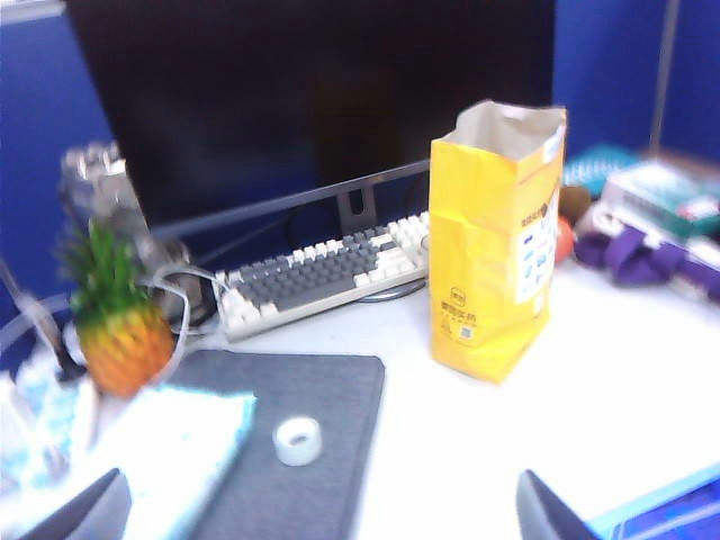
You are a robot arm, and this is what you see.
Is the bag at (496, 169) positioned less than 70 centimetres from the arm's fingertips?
Yes
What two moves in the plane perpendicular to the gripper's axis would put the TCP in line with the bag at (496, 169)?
Right 11.8 centimetres, down 6.1 centimetres
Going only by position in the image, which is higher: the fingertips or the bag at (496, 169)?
The bag at (496, 169)
